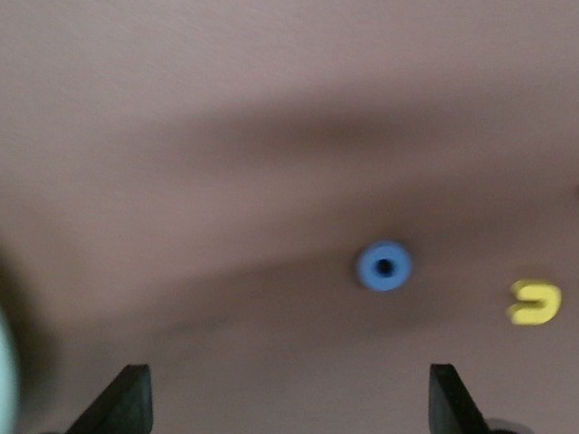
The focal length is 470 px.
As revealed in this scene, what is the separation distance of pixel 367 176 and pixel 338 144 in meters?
0.022

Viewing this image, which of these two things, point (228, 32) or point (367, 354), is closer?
point (228, 32)

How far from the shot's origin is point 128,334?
0.827 ft

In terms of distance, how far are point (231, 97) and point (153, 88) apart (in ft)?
0.114

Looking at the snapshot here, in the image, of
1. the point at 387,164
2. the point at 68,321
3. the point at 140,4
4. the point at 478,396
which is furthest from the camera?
the point at 478,396

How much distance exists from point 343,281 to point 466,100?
110mm

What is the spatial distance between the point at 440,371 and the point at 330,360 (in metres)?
0.128

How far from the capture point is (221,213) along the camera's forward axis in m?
0.233

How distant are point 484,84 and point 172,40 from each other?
0.146m

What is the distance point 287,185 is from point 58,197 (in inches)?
4.23

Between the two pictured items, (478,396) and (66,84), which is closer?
(66,84)

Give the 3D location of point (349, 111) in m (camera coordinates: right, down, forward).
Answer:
(0.028, -0.050, 0.219)

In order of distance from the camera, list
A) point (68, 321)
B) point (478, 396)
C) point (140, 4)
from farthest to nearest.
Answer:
point (478, 396)
point (68, 321)
point (140, 4)

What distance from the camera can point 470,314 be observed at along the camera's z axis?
25.6 cm

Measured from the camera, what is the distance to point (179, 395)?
26.5 cm

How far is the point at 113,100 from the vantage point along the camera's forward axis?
0.214 meters

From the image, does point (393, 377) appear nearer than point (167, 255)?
No

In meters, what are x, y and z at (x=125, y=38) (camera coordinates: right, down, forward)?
(-0.071, -0.078, 0.206)

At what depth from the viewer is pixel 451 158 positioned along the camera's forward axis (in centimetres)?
22.8

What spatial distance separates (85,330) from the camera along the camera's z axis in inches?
9.86

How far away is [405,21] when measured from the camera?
0.206 m

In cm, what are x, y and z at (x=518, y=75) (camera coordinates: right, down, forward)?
(11.0, -6.8, 21.5)

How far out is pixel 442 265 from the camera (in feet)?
0.808
